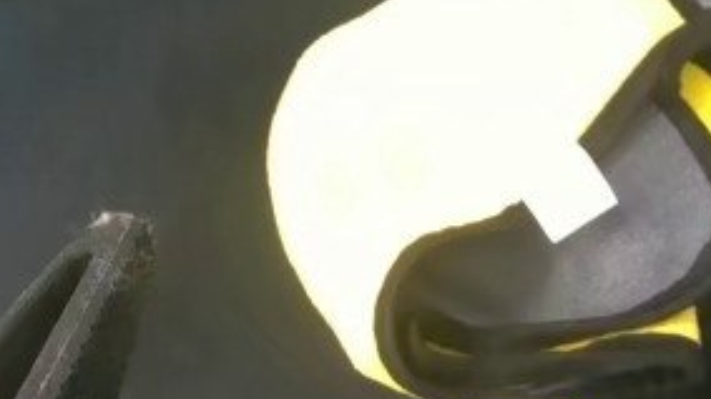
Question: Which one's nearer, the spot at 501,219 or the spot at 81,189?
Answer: spot at 501,219

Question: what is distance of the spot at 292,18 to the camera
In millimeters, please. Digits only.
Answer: 423

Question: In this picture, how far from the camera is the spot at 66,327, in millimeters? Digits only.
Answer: 100

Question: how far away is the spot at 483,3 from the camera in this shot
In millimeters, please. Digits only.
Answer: 281

